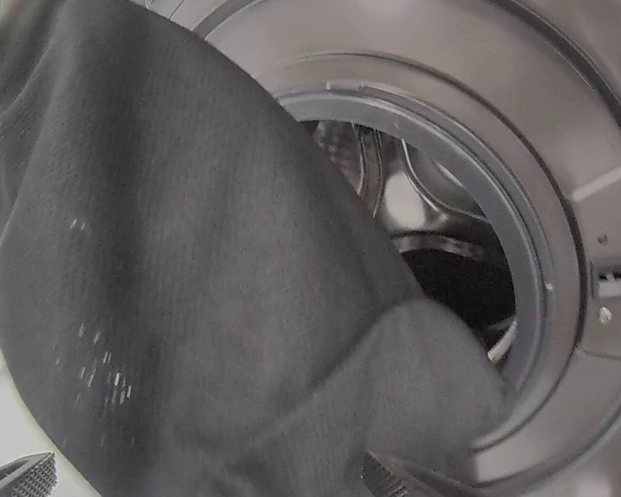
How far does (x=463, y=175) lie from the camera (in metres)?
0.178

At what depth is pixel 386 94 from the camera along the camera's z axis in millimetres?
182

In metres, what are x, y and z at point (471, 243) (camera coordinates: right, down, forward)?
(0.230, -0.011, 0.473)

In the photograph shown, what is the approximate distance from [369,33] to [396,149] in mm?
305

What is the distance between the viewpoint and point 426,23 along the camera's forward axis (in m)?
0.156

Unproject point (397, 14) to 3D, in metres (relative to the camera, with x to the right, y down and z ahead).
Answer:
(0.051, -0.121, 0.159)

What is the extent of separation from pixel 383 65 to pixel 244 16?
95 mm

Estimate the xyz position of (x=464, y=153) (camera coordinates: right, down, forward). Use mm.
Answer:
(82, -50, 174)

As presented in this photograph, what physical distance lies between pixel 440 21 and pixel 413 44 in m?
0.018

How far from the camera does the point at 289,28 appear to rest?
7.38 inches

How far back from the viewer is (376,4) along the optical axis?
0.527ft

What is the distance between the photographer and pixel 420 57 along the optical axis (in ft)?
0.547

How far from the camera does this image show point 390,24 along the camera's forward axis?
0.538ft

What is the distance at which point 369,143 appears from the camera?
0.479m

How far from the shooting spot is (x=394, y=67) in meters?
0.176

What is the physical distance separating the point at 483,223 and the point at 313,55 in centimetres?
35.8
